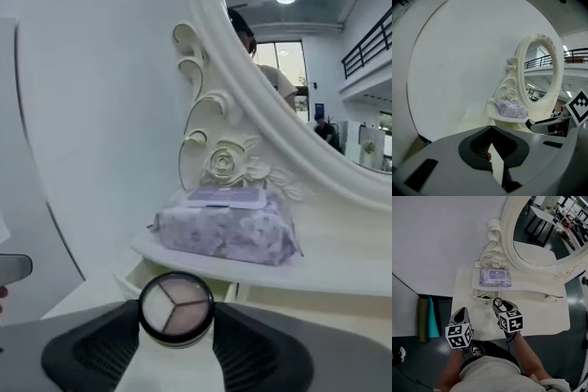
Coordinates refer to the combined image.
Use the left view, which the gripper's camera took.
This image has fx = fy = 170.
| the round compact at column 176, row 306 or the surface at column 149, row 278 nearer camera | round compact at column 176, row 306 |
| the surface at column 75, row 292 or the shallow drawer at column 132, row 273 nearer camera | shallow drawer at column 132, row 273 |
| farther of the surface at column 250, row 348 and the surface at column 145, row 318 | surface at column 145, row 318 |
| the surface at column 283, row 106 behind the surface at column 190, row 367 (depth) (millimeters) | 64 |
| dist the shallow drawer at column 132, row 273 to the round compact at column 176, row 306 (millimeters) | 146 |
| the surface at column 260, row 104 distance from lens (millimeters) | 204 |
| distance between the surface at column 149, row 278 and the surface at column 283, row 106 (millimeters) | 305 |
